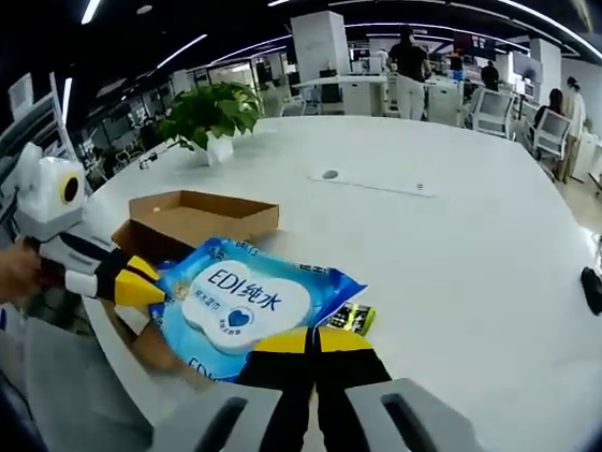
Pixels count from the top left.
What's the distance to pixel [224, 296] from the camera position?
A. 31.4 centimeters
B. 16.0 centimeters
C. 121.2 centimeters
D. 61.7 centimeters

B

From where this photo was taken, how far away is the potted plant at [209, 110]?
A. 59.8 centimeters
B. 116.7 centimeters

A

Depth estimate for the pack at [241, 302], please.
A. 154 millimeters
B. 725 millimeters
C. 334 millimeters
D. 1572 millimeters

A

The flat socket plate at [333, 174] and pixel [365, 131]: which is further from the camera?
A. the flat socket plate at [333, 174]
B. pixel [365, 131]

B

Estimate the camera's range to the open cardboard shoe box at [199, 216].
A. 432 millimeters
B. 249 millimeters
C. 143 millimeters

A

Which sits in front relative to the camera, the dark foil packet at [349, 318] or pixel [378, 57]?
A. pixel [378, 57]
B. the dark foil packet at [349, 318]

B

